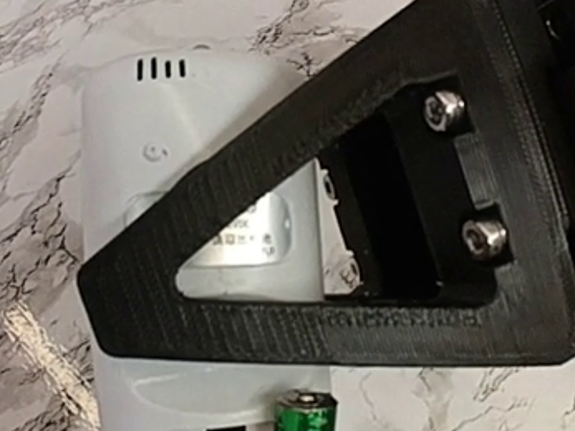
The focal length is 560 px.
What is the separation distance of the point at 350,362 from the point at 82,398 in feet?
0.633

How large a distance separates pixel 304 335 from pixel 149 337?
0.078 feet

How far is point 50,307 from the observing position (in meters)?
0.252

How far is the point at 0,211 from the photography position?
0.269 m

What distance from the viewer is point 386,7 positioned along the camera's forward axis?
1.330ft

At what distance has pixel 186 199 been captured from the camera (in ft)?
0.276

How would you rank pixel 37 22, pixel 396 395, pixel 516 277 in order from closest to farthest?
pixel 516 277 → pixel 396 395 → pixel 37 22

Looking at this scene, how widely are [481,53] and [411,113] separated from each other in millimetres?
16

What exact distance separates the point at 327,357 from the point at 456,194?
33mm

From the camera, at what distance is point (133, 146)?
9.2cm

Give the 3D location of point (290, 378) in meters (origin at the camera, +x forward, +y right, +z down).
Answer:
(0.093, 0.000, 0.028)

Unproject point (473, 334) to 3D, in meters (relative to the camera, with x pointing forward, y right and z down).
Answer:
(0.083, 0.029, 0.018)

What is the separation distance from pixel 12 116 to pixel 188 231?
265 millimetres

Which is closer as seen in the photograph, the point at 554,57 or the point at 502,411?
the point at 554,57

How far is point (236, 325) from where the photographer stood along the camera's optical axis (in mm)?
84

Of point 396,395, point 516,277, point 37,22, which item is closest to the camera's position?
point 516,277

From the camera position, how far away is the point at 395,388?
0.266m

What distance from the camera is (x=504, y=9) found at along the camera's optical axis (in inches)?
3.26

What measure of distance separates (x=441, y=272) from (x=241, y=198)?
0.122 ft

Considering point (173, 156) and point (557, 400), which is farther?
point (557, 400)

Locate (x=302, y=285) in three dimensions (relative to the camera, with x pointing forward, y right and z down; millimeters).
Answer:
(95, 3, 12)

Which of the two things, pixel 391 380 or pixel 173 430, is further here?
pixel 391 380

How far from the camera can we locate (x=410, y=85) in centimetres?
8.4
